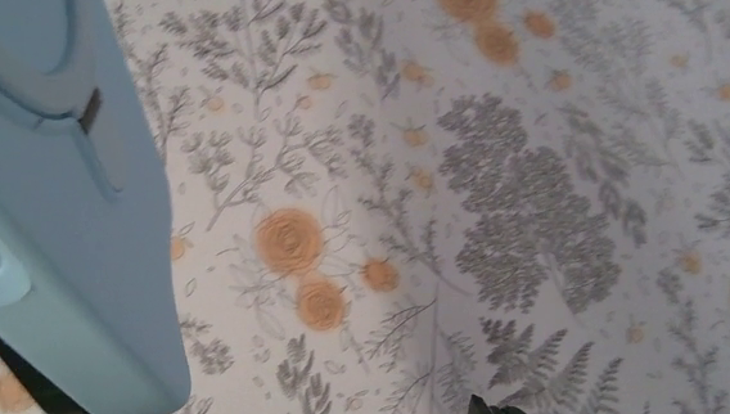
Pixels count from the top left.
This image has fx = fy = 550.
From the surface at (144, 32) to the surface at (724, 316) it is 15.9in.
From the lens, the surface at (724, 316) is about 14.6in away.
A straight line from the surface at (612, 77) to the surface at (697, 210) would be 4.2in long.
